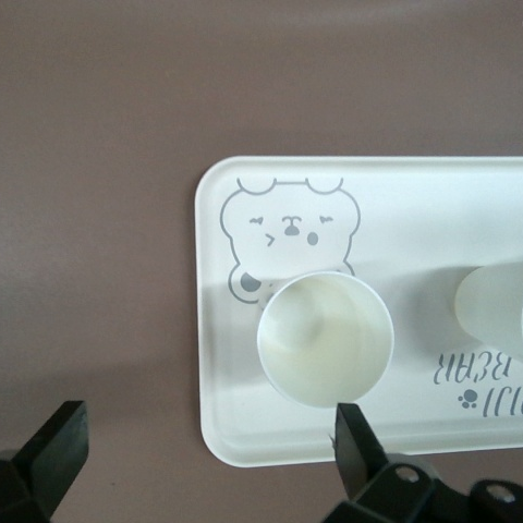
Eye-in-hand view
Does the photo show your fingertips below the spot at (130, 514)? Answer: No.
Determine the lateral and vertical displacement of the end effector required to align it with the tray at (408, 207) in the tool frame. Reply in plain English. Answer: Shift 13.8 centimeters to the right and 9.3 centimeters up.
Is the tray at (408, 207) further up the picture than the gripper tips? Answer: Yes.
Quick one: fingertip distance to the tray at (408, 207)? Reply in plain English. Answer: I'd put it at 23.1 centimeters.
